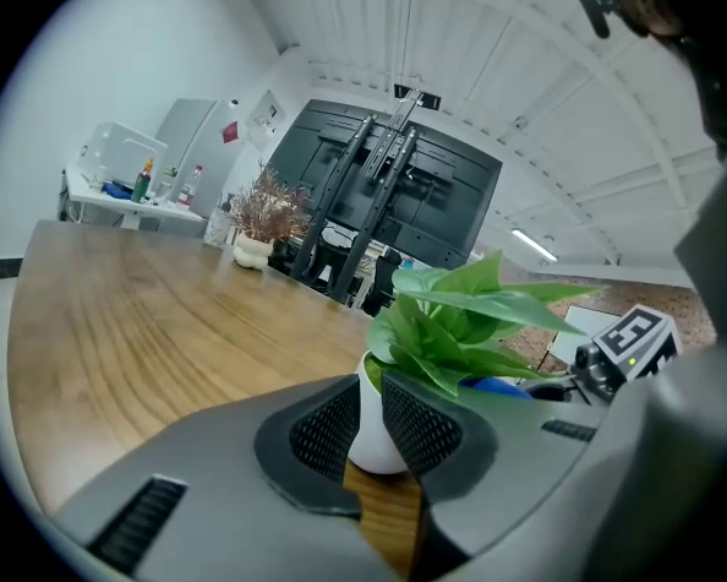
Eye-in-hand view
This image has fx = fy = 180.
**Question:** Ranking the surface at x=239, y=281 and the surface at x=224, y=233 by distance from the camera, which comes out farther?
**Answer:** the surface at x=224, y=233

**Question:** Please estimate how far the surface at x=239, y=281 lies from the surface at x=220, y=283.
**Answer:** 5.3 cm

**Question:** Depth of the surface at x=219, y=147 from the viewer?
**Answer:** 96.7 cm

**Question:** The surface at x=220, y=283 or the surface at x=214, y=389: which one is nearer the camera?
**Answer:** the surface at x=214, y=389

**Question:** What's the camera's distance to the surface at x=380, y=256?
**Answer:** 214.8 cm

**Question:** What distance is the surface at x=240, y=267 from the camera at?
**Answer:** 44.8 cm

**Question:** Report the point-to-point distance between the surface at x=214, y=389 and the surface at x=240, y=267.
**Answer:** 40.4 cm

